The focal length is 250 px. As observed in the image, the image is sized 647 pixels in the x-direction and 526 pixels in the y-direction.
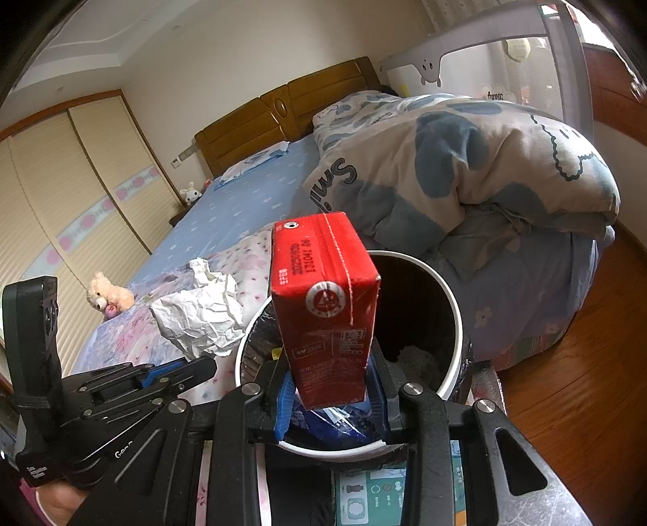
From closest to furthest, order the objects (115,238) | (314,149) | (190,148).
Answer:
(314,149) < (115,238) < (190,148)

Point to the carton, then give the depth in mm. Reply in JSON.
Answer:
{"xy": [323, 308], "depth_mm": 72}

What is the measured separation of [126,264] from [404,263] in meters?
2.210

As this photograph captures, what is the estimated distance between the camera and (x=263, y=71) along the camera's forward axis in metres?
1.603

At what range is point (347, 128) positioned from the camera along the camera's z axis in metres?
1.029

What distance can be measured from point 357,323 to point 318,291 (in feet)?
0.058

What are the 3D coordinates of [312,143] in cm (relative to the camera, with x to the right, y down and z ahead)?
(-11.7, -94.4, 157.3)

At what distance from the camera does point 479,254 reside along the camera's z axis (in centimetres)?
34.0

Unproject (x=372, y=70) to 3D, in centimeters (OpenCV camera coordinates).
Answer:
(37.0, -178.0, 156.5)

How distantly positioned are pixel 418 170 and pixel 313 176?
0.212 m

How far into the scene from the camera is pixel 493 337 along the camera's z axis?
40.3 cm

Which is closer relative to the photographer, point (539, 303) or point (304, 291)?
point (304, 291)

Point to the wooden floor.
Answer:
(565, 385)

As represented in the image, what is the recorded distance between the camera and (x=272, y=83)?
1687 millimetres

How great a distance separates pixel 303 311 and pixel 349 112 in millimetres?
1830

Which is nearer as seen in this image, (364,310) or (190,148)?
(364,310)

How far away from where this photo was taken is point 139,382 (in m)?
0.130

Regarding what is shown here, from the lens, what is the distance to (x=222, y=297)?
16.9cm

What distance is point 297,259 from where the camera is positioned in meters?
0.078
